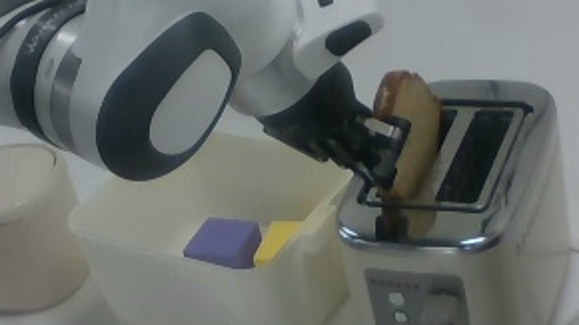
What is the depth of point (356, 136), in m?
0.898
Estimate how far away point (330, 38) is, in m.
0.810
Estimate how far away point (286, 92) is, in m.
0.821
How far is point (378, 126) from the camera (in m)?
0.894
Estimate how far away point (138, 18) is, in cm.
72.0
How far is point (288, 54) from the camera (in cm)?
80.2
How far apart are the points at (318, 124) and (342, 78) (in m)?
0.037
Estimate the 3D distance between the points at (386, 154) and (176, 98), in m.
0.231
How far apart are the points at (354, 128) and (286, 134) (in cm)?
5.2
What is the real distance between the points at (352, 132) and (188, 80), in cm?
20.2
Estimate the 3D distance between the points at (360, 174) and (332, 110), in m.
0.128
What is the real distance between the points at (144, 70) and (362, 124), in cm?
22.6
